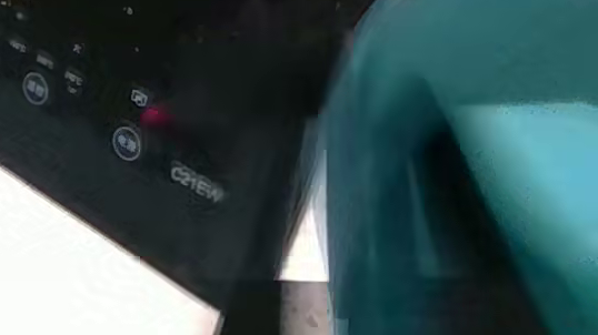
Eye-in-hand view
<question>Report the depth value at pixel column 202, row 136.</question>
<answer>0.236 m</answer>
<question>Report the depth value at pixel column 292, row 63.</question>
<answer>0.214 m</answer>
<question>Report the depth value at pixel column 1, row 91.</question>
<answer>0.276 m</answer>
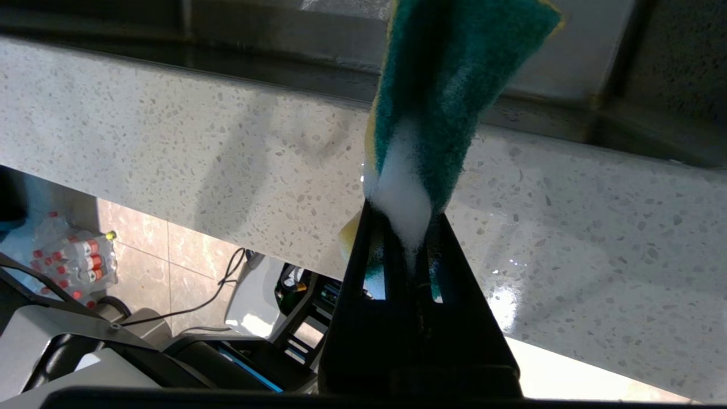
<question>Report the depth value at the sponge at column 448, row 85.</question>
<answer>0.089 m</answer>
<question>Report the depth value at pixel column 275, row 308.</question>
<answer>1.077 m</answer>
<question>Report the depth value at pixel column 276, row 159.</question>
<answer>0.212 m</answer>
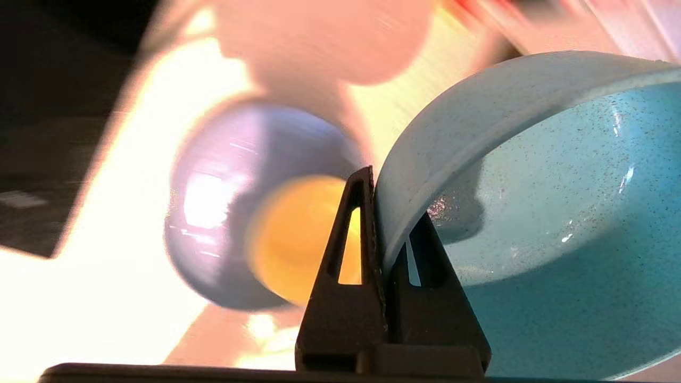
<question>Report the depth value at the teal bowl at column 542, row 213.</question>
<answer>0.146 m</answer>
<question>Report the depth value at pixel column 292, row 43.</question>
<answer>0.297 m</answer>
<question>Report the depth value at pixel column 288, row 199.</question>
<answer>0.331 m</answer>
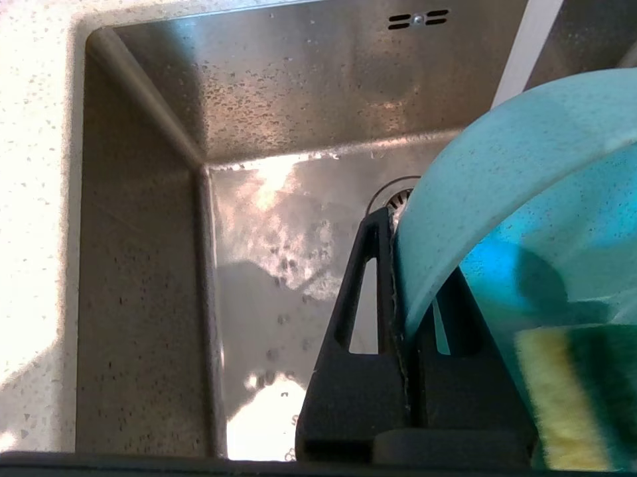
<question>Report the depth value at the drain strainer at column 395, row 196.</question>
<answer>0.442 m</answer>
<question>Report the depth value at the teal-blue bowl at column 590, row 199.</question>
<answer>0.128 m</answer>
<question>Report the depth value at pixel column 233, row 436.</question>
<answer>0.407 m</answer>
